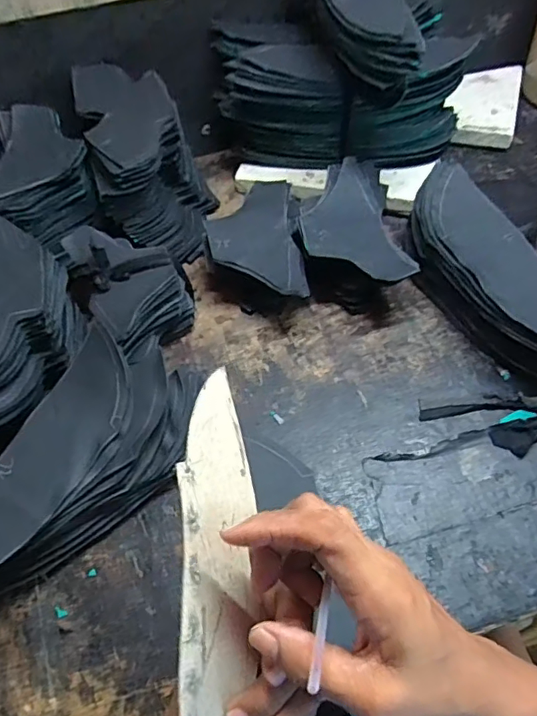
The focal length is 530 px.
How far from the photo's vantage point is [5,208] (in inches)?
21.21

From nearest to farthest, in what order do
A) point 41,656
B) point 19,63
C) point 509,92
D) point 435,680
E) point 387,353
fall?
point 435,680 < point 41,656 < point 387,353 < point 19,63 < point 509,92

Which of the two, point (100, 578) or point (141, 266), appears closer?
point (100, 578)

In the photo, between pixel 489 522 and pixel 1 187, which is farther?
pixel 1 187

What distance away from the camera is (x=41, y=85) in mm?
657

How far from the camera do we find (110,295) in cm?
50.9

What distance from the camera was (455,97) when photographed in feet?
2.395

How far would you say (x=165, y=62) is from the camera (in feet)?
2.202

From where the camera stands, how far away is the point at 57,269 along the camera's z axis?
0.486 metres

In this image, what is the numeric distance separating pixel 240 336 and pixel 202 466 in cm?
29.5

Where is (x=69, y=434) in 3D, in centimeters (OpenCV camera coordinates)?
(-15.4, 6.3, 41.7)

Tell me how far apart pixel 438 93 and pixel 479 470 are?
390mm

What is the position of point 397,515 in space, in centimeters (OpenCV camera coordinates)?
(10.6, 13.1, 41.9)

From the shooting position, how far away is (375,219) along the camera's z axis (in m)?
0.543

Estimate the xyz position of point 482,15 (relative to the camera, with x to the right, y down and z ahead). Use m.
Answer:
(0.268, -0.414, 0.726)

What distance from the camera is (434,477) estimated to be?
1.433ft

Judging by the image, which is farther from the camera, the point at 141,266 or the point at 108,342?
the point at 141,266

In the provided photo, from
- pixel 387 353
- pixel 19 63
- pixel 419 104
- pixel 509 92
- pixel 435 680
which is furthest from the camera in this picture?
pixel 509 92

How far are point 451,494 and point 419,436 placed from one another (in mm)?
59

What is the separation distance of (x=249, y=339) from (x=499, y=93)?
46.6cm

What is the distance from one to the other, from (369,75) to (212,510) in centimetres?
42.4

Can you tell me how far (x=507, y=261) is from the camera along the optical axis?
490 mm

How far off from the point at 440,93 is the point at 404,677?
566 mm
